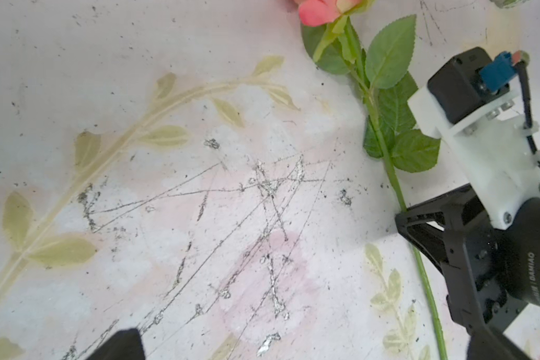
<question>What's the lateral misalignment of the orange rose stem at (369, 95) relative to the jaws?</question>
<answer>Roughly 52 mm to the right for the orange rose stem at (369, 95).</answer>
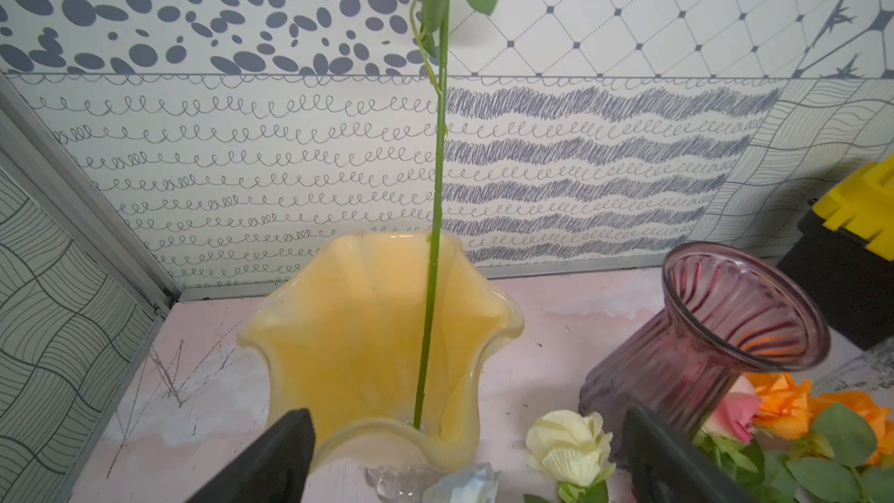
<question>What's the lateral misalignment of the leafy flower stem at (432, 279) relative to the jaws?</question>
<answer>Roughly 25 mm to the left for the leafy flower stem at (432, 279).</answer>
